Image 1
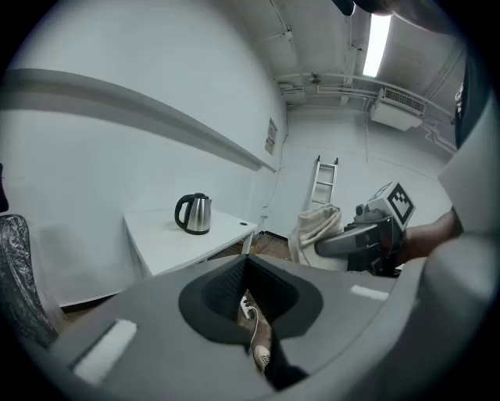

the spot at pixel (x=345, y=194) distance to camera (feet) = 6.1
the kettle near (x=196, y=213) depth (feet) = 2.0
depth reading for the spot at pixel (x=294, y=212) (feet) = 7.8
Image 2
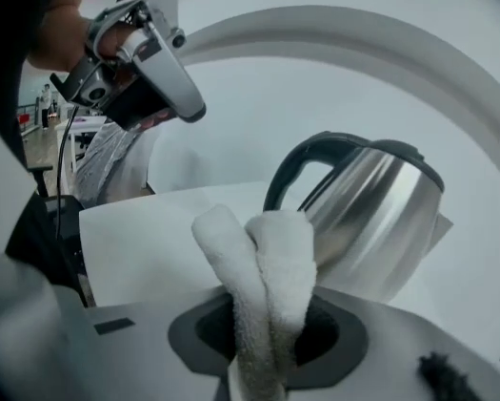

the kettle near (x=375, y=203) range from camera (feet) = 0.3
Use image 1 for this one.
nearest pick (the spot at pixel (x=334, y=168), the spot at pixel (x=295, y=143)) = spot at pixel (x=334, y=168)
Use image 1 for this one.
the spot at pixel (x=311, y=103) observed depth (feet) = 6.3
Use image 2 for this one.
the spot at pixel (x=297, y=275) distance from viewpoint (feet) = 0.2
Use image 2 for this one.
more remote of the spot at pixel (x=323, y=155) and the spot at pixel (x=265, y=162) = spot at pixel (x=265, y=162)
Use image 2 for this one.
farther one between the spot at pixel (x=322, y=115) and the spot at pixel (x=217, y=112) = spot at pixel (x=217, y=112)
